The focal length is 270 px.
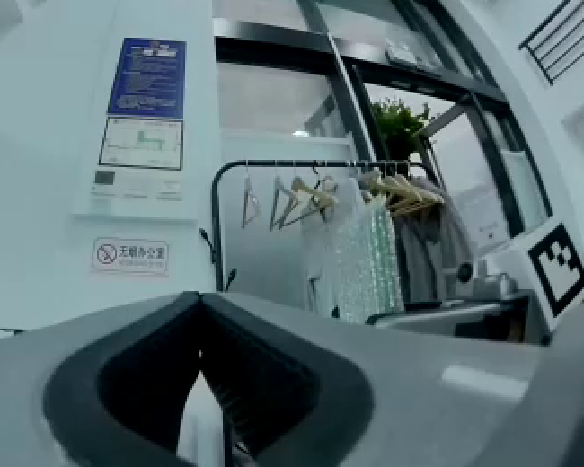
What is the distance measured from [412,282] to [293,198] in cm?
64.0

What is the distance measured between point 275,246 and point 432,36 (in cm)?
340.4

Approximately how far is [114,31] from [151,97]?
1.590 ft

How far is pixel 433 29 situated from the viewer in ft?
9.444

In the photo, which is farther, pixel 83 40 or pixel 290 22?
pixel 290 22

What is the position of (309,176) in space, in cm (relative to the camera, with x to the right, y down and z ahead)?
(7.7, -22.2, 110.1)

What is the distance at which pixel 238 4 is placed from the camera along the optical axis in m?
1.801

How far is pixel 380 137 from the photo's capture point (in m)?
1.675

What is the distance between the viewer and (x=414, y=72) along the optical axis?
2.141 meters

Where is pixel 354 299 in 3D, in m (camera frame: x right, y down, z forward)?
(0.196, 0.203, 0.894)

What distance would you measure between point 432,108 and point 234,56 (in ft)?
6.923

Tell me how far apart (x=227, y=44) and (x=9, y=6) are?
1337 mm

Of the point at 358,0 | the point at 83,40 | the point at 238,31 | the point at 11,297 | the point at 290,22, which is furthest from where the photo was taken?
the point at 358,0

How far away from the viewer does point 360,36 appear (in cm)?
234.8

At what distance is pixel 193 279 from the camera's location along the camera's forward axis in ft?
2.794

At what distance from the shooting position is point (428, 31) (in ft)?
9.289

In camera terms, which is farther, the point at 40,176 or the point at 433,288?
the point at 433,288

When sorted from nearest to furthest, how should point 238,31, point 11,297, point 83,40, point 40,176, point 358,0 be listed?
1. point 11,297
2. point 40,176
3. point 83,40
4. point 238,31
5. point 358,0

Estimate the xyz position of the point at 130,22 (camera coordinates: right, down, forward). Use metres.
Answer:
(-0.728, -1.014, 0.882)

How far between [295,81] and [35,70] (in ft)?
5.403

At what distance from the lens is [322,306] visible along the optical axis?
1.050 meters

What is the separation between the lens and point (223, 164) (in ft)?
3.109

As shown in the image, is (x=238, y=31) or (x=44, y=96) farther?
(x=238, y=31)
